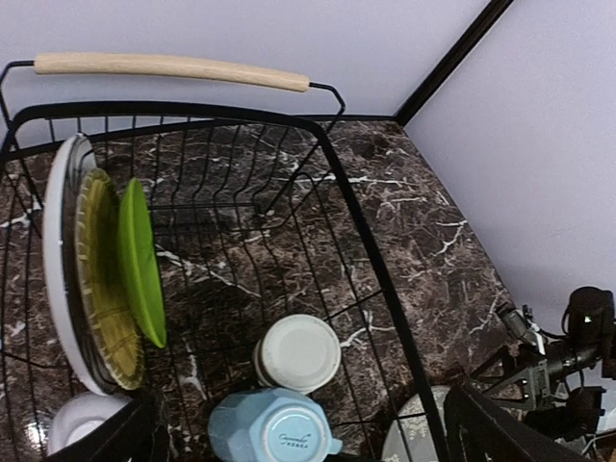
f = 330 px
Compute the offset of the light blue mug from the fingertips (where they meet when closed) in the camera frame, x right, y up, z backward, in centimeters. -> (-2.3, -7.0, -9.7)
